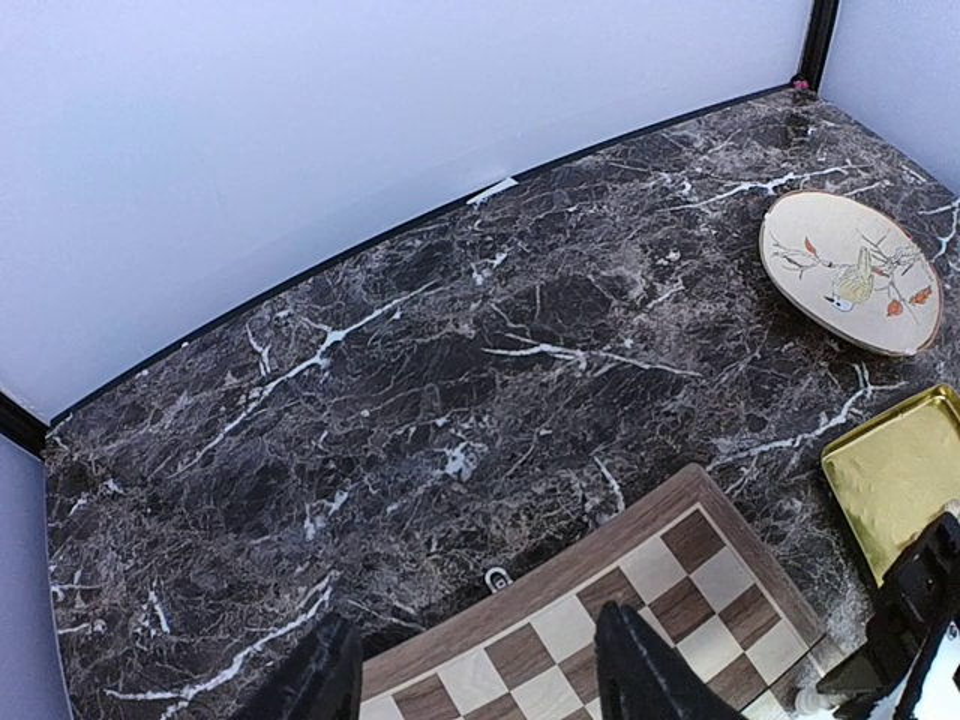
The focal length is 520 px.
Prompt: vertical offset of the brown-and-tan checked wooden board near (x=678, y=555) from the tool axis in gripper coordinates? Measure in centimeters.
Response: It's 12.9 centimeters down.

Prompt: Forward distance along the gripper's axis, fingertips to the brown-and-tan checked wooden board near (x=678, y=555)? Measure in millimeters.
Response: About 141 millimeters along the axis.

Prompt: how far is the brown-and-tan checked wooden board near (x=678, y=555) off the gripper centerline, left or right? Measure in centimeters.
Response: It comes to 12.2 centimeters right.

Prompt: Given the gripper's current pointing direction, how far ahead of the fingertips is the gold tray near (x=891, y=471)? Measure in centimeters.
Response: The gold tray near (x=891, y=471): 16.8 centimeters.

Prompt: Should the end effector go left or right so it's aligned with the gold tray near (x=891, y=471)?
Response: Hmm, right.

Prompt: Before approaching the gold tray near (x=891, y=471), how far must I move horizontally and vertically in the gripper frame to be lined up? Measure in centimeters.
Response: Shift 31.3 centimeters right and 10.4 centimeters down.

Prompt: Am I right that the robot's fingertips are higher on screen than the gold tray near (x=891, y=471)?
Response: No.

